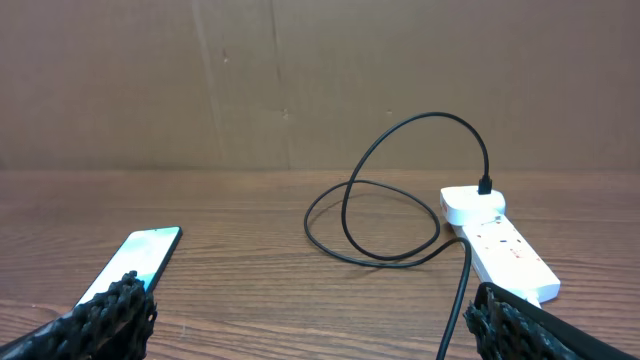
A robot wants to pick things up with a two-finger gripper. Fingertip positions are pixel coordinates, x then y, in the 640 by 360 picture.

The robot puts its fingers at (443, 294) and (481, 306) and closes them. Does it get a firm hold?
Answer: Yes

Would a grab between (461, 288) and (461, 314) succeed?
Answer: No

